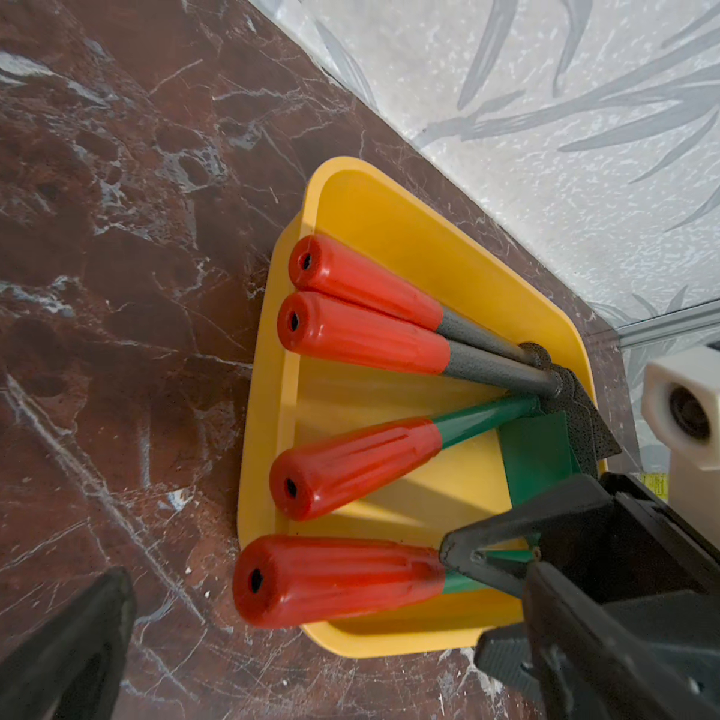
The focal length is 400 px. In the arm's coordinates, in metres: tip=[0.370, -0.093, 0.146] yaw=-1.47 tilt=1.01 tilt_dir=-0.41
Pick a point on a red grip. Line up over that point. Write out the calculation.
Red grip: pixel (324, 473)
Spot straight below the gripper: (239, 570)
Offset right in the picture ≈ 0.027 m
Offset up in the picture ≈ 0.028 m
Picture right, in the arm's axes = (cos(yaw), sin(yaw)) = (cos(-1.47), sin(-1.47)) = (0.101, -0.995)
Picture up, in the arm's axes = (-sin(yaw), cos(yaw)) = (0.995, 0.101)
Move = offset right * picture right + offset up * picture up = 0.027 * (0.101, -0.995) + 0.028 * (0.995, 0.101) = (0.031, -0.024) m
Goal = tip + move = (0.370, -0.093) + (0.031, -0.024) = (0.401, -0.117) m
Length of the move = sqrt(0.031^2 + (-0.024)^2) = 0.039 m
Lined up already (within 0.02 m)? 0.039 >= 0.02, so no
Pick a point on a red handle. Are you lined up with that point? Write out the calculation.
Red handle: pixel (300, 578)
Spot straight below the gripper: (239, 570)
Offset right in the picture ≈ 0.016 m
Offset up in the picture ≈ -0.003 m
Picture right, in the arm's axes = (cos(yaw), sin(yaw)) = (cos(-1.47), sin(-1.47)) = (0.101, -0.995)
Picture up, in the arm's axes = (-sin(yaw), cos(yaw)) = (0.995, 0.101)
Move = offset right * picture right + offset up * picture up = 0.016 * (0.101, -0.995) + (-0.003) * (0.995, 0.101) = (-0.001, -0.016) m
Goal = tip + move = (0.370, -0.093) + (-0.001, -0.016) = (0.369, -0.109) m
Length of the move = sqrt((-0.001)^2 + (-0.016)^2) = 0.016 m
Lined up (within 0.02 m)? 0.016 < 0.02, so yes
